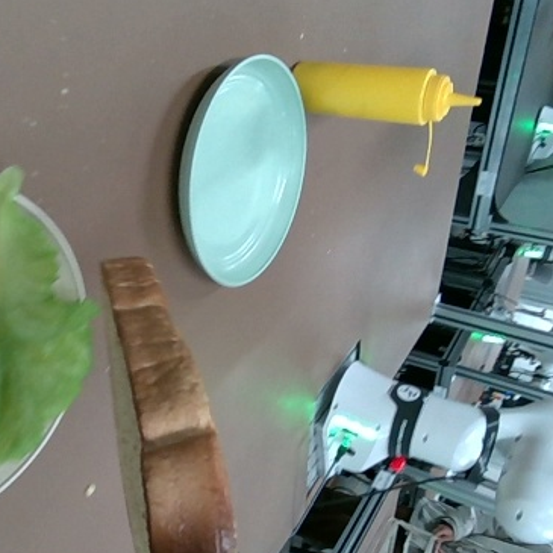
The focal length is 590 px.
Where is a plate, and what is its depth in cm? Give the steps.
Location: (244, 156)
Edge pixels: (219, 282), (265, 55)
Size in the image = √((265 - 219)² + (282 - 55)²) = 232 px
Real size ≈ 19.4 cm
Distance = focal length · real size / size in the image = 590 · 19.4 / 232 = 49.3 cm
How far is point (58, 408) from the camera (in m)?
0.37
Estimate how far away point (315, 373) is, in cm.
91.7
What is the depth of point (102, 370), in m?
0.47
